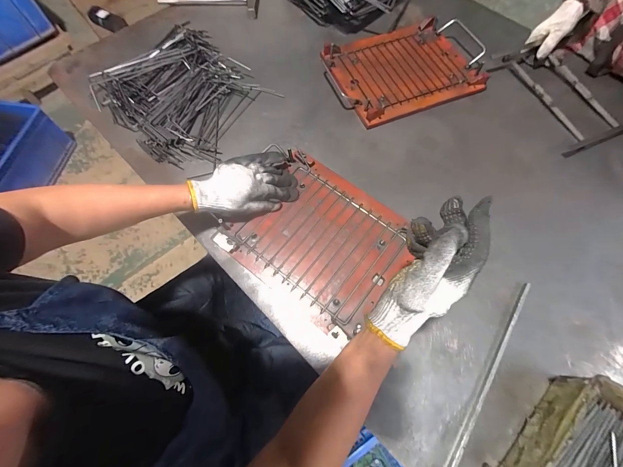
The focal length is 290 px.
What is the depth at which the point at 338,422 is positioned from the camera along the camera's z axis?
1.032ft

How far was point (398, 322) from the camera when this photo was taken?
0.978ft

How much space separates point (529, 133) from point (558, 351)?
0.43 meters

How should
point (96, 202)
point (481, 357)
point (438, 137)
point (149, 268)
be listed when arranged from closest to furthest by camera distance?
1. point (96, 202)
2. point (481, 357)
3. point (438, 137)
4. point (149, 268)

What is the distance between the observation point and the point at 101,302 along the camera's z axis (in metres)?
0.29

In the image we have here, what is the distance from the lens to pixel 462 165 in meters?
0.57

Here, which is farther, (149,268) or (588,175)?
(149,268)

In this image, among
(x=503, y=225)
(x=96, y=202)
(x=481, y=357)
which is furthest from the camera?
(x=503, y=225)

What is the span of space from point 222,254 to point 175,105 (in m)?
0.35

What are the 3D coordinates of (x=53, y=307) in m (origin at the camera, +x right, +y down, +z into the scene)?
(-0.222, 0.064, 0.247)

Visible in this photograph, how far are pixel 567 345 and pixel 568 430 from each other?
0.508 ft

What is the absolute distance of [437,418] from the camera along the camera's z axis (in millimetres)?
415

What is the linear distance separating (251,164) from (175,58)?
0.36 meters

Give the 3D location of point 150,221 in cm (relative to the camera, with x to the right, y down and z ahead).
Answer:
(-73.5, -5.4, 130.9)

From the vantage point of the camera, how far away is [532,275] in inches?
19.32

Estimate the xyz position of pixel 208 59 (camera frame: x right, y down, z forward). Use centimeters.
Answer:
(-23.3, -39.3, 64.7)

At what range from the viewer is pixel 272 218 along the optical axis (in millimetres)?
519

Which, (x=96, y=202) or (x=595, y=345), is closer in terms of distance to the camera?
(x=96, y=202)

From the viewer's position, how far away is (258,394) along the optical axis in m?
0.49

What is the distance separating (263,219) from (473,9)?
0.86 metres

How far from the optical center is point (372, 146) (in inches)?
23.42

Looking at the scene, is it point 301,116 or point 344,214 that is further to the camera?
point 301,116

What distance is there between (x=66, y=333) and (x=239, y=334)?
0.43 m
